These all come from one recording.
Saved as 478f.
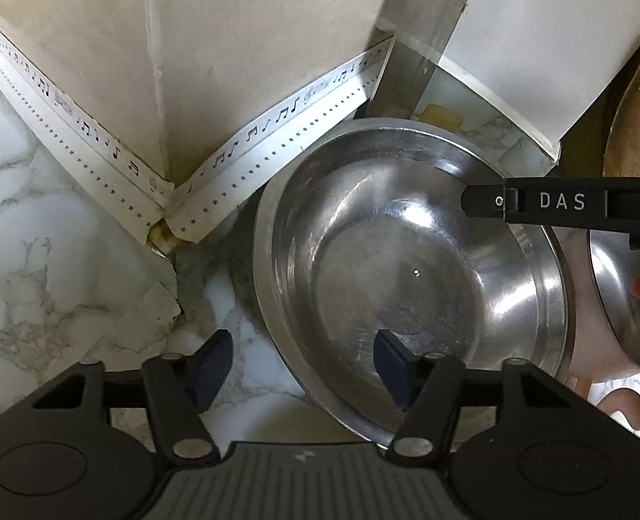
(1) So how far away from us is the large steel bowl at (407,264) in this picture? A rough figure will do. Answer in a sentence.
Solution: Seen from the camera, the large steel bowl at (407,264) lies at a depth of 23 centimeters.
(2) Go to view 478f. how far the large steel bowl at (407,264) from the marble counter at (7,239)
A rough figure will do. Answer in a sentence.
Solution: The actual distance between the large steel bowl at (407,264) and the marble counter at (7,239) is close to 26 centimeters.
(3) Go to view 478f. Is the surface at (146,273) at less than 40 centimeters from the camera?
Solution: Yep.
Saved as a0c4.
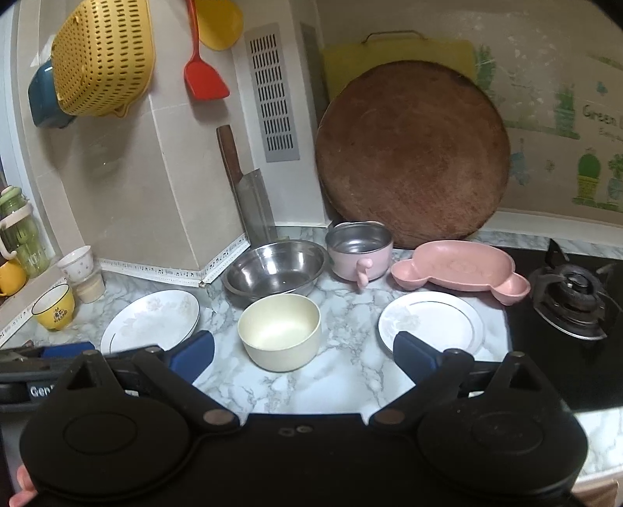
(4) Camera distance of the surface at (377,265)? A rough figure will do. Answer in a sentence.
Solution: Along the camera's viewing axis, the surface at (377,265) is 48 centimeters out.
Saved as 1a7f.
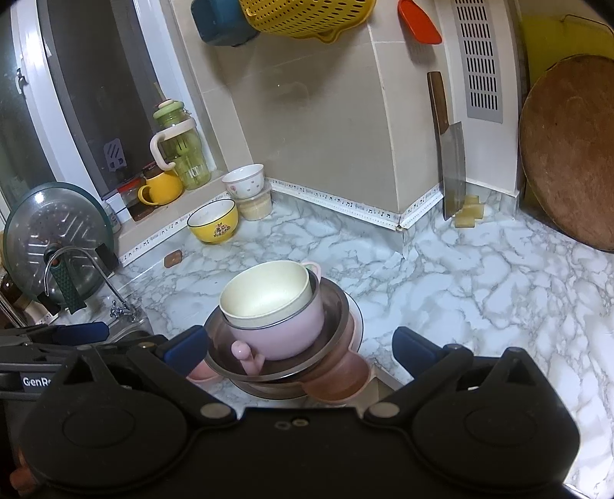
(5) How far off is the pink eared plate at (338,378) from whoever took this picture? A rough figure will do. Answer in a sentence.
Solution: The distance between the lens and the pink eared plate at (338,378) is 28 centimeters.
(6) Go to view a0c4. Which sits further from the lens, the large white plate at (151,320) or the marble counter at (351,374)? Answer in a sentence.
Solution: For the marble counter at (351,374) versus the large white plate at (151,320), the deeper object is the large white plate.
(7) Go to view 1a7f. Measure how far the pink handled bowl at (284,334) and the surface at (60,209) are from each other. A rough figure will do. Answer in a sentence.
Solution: The straight-line distance between the pink handled bowl at (284,334) and the surface at (60,209) is 60 centimeters.
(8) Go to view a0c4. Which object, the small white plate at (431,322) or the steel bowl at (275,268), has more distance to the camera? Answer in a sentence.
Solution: Of the small white plate at (431,322) and the steel bowl at (275,268), the one farther from the camera is the steel bowl.
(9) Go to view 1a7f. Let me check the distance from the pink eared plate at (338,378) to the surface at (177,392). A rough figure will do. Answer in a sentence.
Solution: Measured in 3D, the distance from the pink eared plate at (338,378) to the surface at (177,392) is 25 centimeters.
